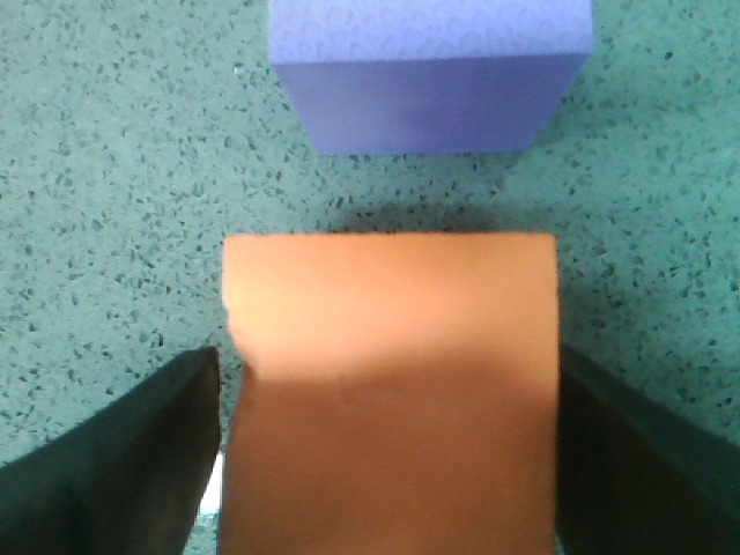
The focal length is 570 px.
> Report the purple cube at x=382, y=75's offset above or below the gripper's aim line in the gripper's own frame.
up: 65 mm
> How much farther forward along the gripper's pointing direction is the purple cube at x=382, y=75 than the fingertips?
18 mm
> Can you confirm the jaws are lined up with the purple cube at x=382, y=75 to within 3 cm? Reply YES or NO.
NO
